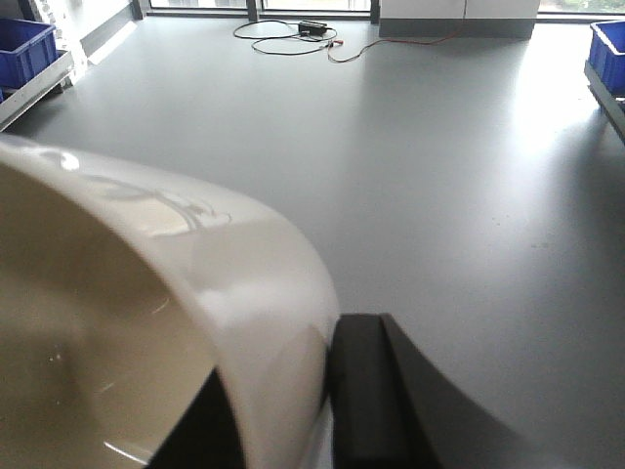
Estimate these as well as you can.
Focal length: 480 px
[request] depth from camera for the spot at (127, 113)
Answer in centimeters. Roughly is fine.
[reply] 228cm.
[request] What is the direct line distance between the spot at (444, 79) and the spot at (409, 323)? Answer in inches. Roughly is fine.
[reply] 60in.
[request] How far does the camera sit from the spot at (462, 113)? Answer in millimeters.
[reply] 2139mm.
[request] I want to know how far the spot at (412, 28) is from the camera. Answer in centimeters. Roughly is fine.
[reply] 281cm.
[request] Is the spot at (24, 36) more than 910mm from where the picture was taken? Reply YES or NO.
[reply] YES.
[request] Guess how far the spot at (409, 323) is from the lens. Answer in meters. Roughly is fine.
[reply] 1.31m.
